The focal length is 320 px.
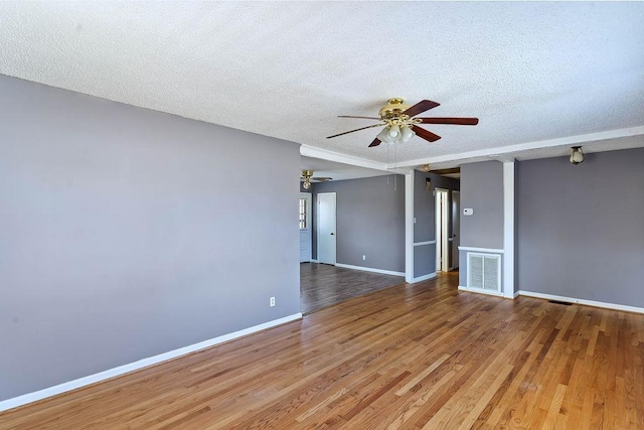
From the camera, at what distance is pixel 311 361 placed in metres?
3.01

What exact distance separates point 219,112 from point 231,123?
342 millimetres

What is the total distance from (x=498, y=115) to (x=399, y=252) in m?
4.37

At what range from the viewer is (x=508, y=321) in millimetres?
4090

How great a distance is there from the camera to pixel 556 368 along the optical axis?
9.34 ft

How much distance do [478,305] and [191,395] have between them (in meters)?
4.15

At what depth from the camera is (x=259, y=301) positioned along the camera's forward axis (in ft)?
12.5

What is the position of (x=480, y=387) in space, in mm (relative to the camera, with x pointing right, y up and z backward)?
(1280, -1390, -2551)

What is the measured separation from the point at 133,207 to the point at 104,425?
65.5 inches

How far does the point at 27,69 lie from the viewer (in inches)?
86.2

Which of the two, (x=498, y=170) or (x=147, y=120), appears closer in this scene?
(x=147, y=120)

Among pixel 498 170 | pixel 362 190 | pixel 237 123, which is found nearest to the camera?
pixel 237 123

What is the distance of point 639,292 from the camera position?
442 centimetres

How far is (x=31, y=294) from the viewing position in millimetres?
2371

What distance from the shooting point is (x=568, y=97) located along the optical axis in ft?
8.71

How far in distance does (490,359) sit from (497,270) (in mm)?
2755

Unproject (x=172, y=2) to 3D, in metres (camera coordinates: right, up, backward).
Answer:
(-0.72, 1.02, -1.52)

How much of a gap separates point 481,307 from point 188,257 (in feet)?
13.6

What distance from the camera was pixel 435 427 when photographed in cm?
207

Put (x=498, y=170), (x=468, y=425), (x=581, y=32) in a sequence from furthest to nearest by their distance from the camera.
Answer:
(x=498, y=170) > (x=468, y=425) > (x=581, y=32)

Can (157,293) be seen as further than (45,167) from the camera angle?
Yes

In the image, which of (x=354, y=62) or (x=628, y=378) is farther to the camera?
(x=628, y=378)

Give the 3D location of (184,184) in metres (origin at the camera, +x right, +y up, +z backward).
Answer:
(-1.39, 0.30, -3.19)
